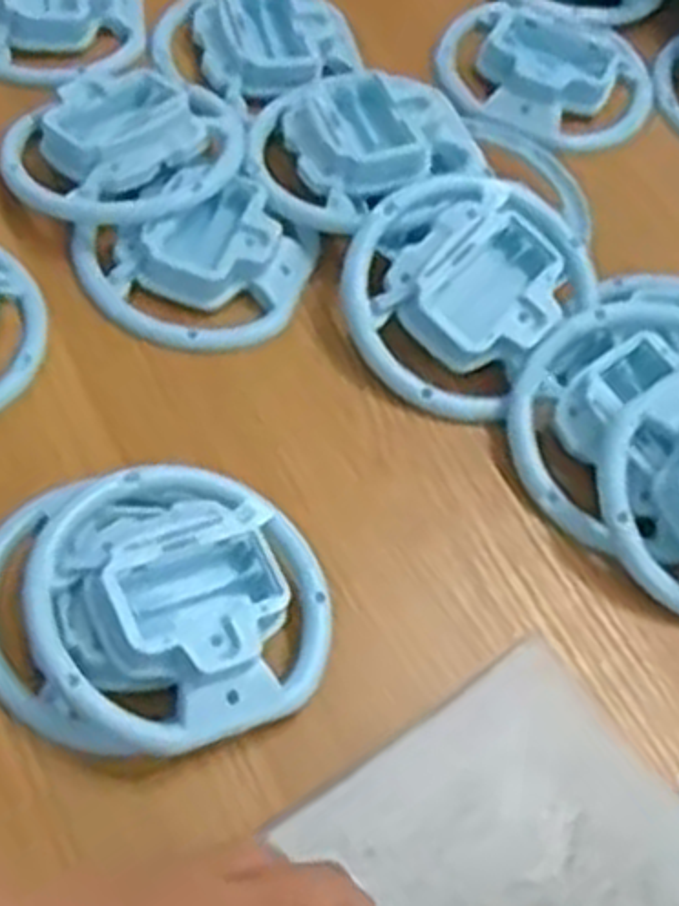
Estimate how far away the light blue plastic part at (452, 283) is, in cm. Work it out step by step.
Opposite edges: (535, 192), (381, 383)
Actual size ≈ 10.0 cm
Size in the image = √((535 − 381)² + (383 − 192)²) = 245 px
Focal length ≈ 1320 px
Depth = focal length × actual size / size in the image = 1320 × 10.0 / 245 = 53.9 cm
